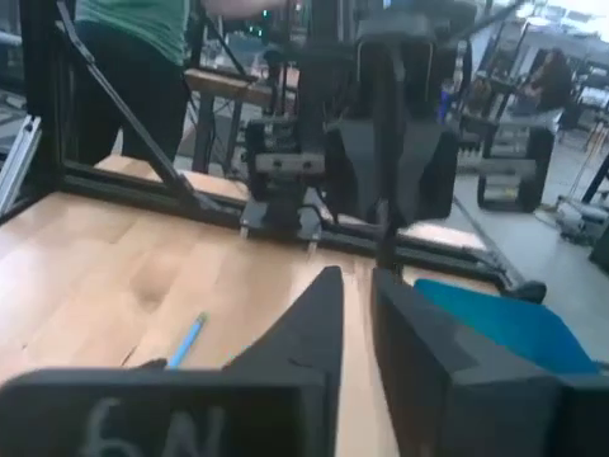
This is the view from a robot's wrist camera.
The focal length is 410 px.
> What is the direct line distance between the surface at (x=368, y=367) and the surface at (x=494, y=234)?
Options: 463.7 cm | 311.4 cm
311.4 cm
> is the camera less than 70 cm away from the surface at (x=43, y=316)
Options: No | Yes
Yes
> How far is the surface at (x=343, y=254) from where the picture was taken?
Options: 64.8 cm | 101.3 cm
64.8 cm
